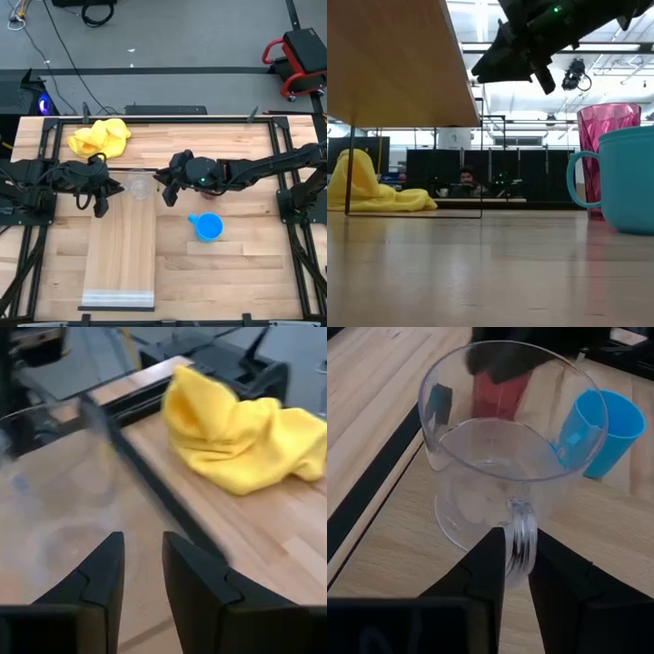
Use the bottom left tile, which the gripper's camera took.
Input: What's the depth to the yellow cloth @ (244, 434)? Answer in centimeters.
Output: approximately 41.3 cm
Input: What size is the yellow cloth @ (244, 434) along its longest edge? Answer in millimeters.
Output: approximately 227 mm
